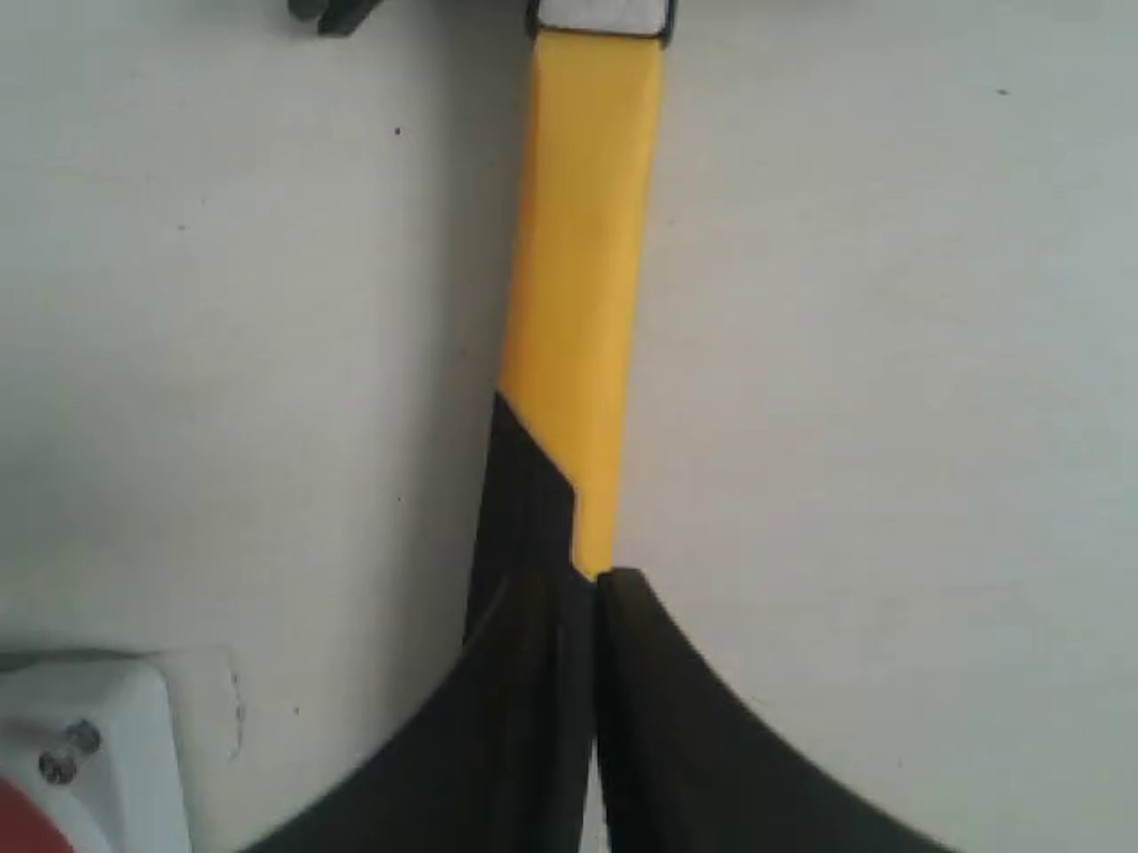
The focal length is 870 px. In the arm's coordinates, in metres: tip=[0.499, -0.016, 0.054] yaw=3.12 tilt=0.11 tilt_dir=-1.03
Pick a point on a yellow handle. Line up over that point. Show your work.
Yellow handle: at (585, 267)
Where the gripper would land: (585, 499)
Gap right in the image ~ -0.001 m
Gap up in the image ~ 0.045 m
Image right, in the arm's axes = (cos(yaw), sin(yaw)) = (cos(3.12), sin(3.12)) = (-1.000, 0.022)
Image up, in the arm's axes = (-sin(yaw), cos(yaw)) = (-0.022, -1.000)
Move = gap right * image right + gap up * image up = -0.001 * (-1.000, 0.022) + 0.045 * (-0.022, -1.000) = (0.000, -0.045) m
New position = tip + move = (0.499, -0.016) + (0.000, -0.045) = (0.499, -0.061) m
Distance to move = sqrt(0.000**2 + (-0.045)**2) = 0.045 m
Lined up to begin with (within 0.02 m)? 0.045 >= 0.02, so no
